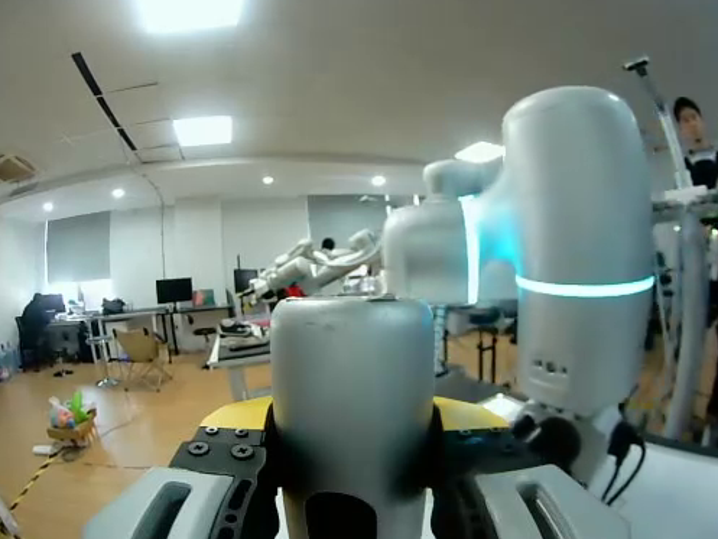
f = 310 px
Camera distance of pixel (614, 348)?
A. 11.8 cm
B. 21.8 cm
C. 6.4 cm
A
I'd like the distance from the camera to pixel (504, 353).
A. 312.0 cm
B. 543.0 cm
A
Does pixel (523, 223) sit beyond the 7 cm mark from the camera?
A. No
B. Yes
B
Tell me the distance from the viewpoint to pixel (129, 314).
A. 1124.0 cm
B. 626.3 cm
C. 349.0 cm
C
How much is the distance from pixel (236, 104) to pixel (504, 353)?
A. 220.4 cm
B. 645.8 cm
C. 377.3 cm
C
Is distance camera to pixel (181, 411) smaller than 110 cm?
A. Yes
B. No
B
